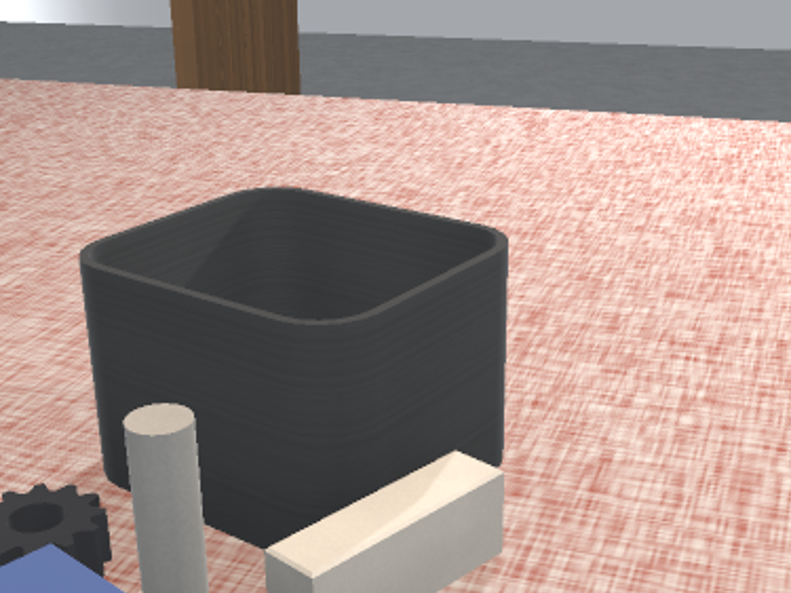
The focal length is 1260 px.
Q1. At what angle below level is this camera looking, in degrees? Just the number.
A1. 21

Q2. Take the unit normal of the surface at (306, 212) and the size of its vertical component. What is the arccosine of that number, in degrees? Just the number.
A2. 90

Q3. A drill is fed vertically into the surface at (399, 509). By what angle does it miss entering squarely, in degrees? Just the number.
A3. 1

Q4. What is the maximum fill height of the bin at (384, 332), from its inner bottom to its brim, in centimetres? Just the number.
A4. 5.8

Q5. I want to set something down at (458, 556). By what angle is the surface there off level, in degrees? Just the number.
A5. 90

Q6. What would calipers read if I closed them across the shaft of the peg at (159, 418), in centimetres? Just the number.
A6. 1.1

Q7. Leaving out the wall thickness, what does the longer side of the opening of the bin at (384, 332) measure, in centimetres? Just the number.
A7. 8.5

